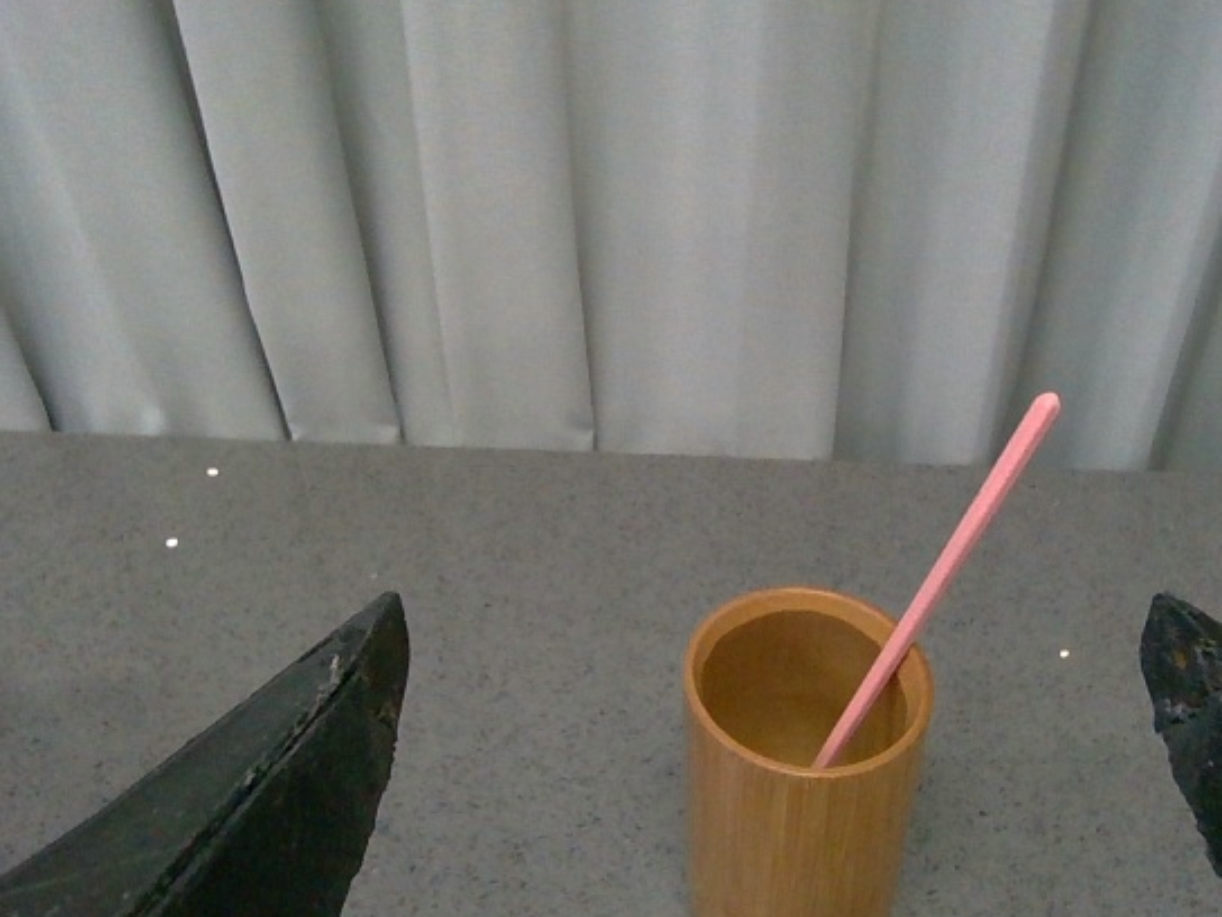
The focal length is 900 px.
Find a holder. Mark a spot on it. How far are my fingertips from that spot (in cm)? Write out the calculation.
Where the fingertips would meet: at (754, 617), depth: about 10.0 cm
Holder: at (807, 812), depth: about 27.3 cm
Forward = object depth - fingertip depth = 27.3 - 10.0 = 17.3 cm
Right of the fingertips: about 3.0 cm
Down from the fingertips: about 9.9 cm
Distance = sqrt(forward^2 + right^2 + down^2) = sqrt(17.3^2 + 3.0^2 + 9.9^2) = 20.2 cm
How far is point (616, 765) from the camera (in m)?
0.41
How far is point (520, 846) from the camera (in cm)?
37.7
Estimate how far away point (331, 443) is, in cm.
64.0
